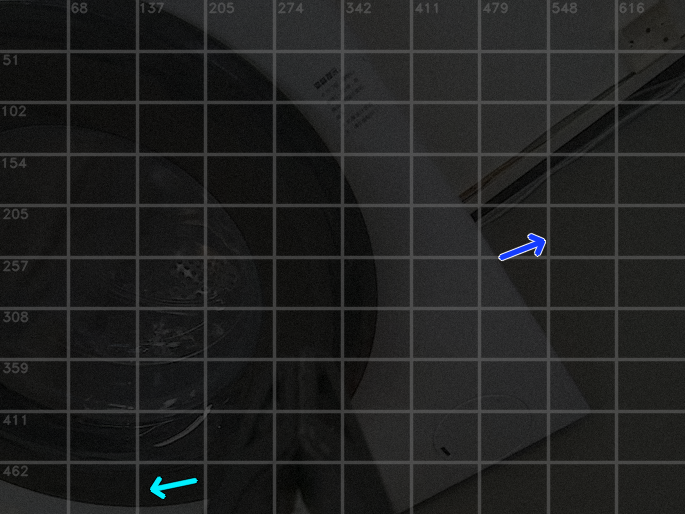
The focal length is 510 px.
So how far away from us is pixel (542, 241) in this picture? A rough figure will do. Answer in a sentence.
From the lens, pixel (542, 241) is about 81 centimetres away.
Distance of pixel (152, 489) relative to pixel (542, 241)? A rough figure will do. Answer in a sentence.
Pixel (542, 241) and pixel (152, 489) sit about 65 centimetres from each other.
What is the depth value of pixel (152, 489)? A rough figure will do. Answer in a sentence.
The depth of pixel (152, 489) is 46 centimetres.
